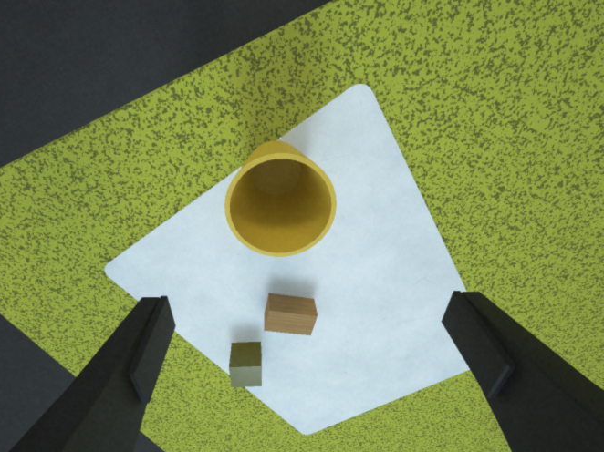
the cube located at x=245, y=364 L/R of the jaws: Left
left or right from the jaws to pixel x=545, y=132: Right
nearest to tool tip (the cup vs the block located at x=290, y=314): The cup
